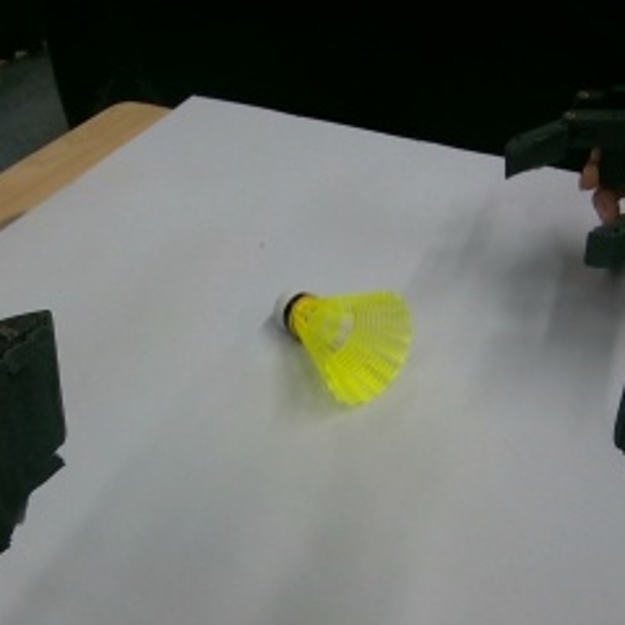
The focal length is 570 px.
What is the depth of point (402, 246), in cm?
42.1
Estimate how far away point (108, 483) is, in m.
0.28
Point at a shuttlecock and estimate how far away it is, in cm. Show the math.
Pixel: (352, 329)
Endpoints: (343, 295), (343, 402)
Size in the image = 402 - 295 = 107 px
Physical size: about 5.9 cm
Distance = focal length * physical size / size in the image = 570 * 5.9 / 107 = 31.4 cm
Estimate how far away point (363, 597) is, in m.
0.24
